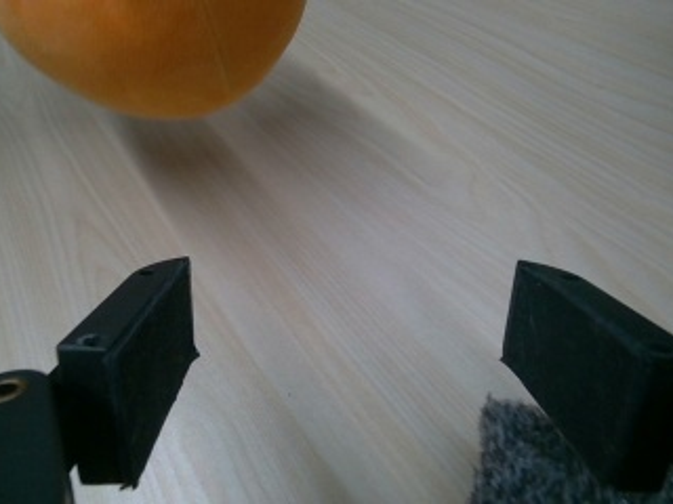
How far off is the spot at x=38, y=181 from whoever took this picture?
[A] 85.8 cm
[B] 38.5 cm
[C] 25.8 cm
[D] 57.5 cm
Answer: C
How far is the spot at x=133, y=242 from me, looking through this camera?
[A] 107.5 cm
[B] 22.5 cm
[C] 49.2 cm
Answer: B
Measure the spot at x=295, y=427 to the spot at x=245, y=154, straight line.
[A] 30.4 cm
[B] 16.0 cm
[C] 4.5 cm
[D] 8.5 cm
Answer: B
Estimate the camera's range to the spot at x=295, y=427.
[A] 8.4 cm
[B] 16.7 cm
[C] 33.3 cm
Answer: B
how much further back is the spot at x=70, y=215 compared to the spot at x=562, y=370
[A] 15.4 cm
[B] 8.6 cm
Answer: A
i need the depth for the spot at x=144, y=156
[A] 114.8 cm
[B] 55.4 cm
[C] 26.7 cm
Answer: C
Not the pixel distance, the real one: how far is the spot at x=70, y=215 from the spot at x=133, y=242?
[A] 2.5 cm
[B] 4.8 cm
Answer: B
